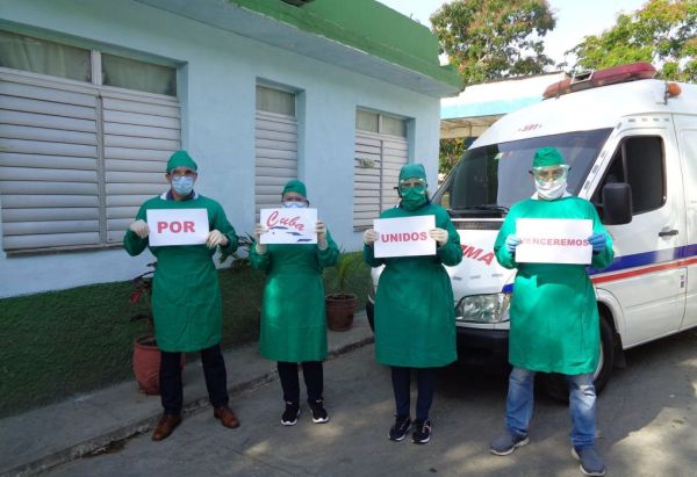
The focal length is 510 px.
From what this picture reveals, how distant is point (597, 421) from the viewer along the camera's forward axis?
3.97 meters

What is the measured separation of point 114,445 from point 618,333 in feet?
13.6

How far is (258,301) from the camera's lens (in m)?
6.20

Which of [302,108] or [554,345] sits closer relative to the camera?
[554,345]

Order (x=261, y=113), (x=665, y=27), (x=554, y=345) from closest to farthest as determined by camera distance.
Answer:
(x=554, y=345) < (x=261, y=113) < (x=665, y=27)

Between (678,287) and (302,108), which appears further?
(302,108)

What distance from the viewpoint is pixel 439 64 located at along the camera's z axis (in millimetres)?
9719

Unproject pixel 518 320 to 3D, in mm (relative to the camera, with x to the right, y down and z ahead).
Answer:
(1108, 537, 3332)

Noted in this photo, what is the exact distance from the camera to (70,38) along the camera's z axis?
15.4 ft

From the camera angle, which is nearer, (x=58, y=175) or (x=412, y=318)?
(x=412, y=318)

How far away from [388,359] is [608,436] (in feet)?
5.63

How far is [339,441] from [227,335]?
98.3 inches

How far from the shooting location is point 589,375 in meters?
3.24

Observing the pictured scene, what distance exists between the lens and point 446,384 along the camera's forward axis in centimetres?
478

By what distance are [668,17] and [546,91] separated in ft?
44.3

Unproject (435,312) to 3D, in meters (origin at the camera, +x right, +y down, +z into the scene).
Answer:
(0.59, 0.51, 3.49)

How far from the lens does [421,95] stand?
945 centimetres

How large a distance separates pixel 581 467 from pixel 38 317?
4.32m

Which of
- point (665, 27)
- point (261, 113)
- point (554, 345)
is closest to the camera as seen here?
point (554, 345)

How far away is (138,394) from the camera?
180 inches

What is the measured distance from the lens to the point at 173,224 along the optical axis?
3662mm

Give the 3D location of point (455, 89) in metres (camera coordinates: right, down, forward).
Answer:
(1.94, -2.68, 9.24)

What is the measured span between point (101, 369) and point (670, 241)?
210 inches
